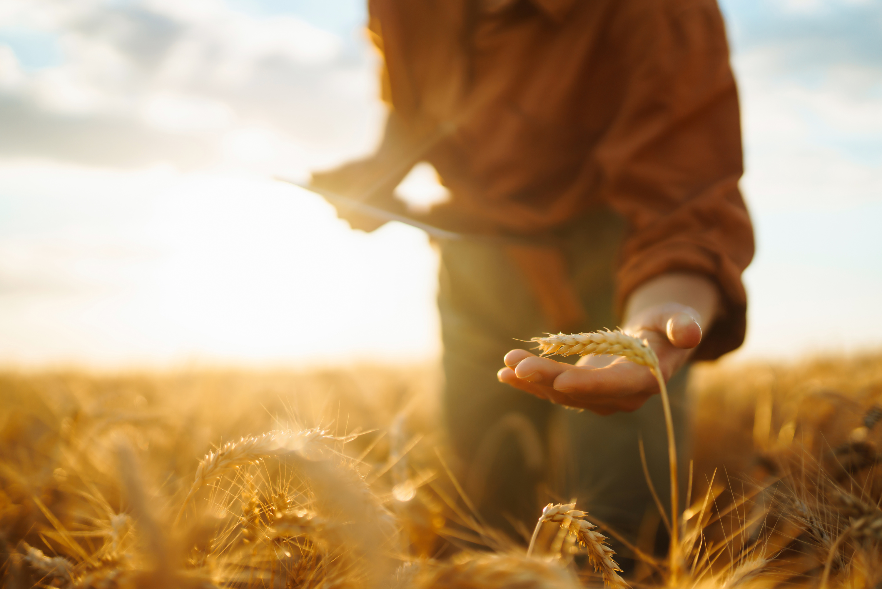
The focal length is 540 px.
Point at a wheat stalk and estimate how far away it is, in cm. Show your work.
Location: (639, 358)
Edge pixels: (595, 331), (676, 580)
Span in pixels = √((676 − 595)² + (580 − 331)²) = 262 px
True span ≈ 16.8 cm
Depth = focal length × true span ÷ span in pixels = 540 × 16.8 ÷ 262 = 34.6 cm
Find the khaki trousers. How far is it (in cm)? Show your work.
Location: (531, 426)
Edge pixels: (486, 243), (631, 540)
Span in pixels = √((631 − 486)² + (540 − 243)²) = 331 px
True span ≈ 53.2 cm
Depth = focal length × true span ÷ span in pixels = 540 × 53.2 ÷ 331 = 86.8 cm
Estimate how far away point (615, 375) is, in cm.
38.0
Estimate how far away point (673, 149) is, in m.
0.60
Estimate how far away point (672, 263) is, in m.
0.51
